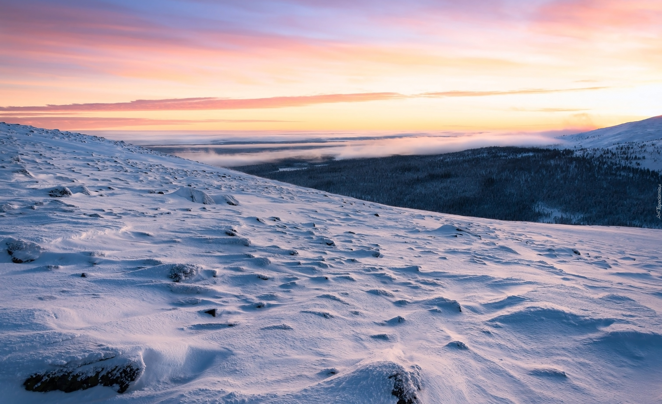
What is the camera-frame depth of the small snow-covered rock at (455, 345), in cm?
319.7
